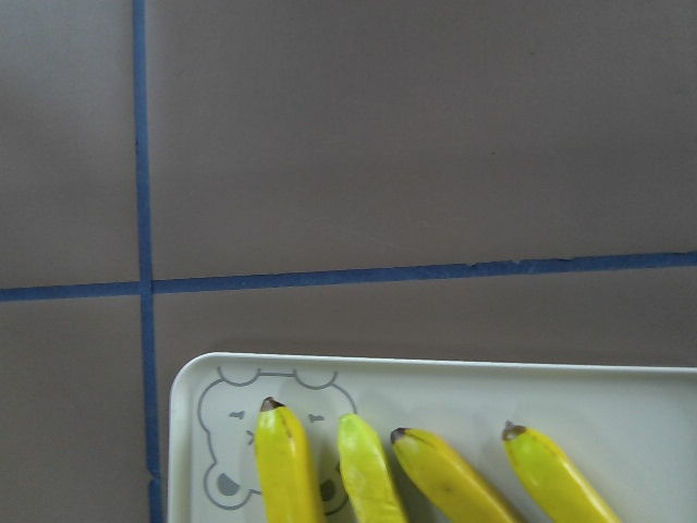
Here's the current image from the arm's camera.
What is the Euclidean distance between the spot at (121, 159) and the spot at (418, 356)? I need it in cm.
~26.5 centimetres
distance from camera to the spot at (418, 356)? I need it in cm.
~35.1 centimetres
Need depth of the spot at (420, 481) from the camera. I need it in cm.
~31.4 centimetres
